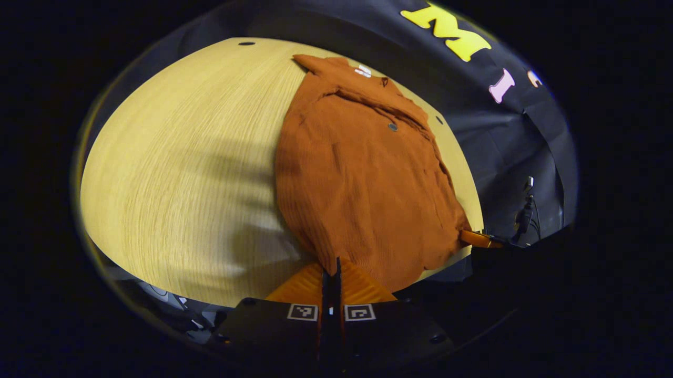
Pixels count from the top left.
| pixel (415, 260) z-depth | 8 inches |
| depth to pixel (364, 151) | 9 inches |
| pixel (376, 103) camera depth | 11 inches |
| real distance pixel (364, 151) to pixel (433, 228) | 7 inches |
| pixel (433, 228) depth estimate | 9 inches |
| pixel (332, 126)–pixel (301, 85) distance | 4 inches |
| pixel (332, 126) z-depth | 8 inches |
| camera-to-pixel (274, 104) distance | 8 inches |
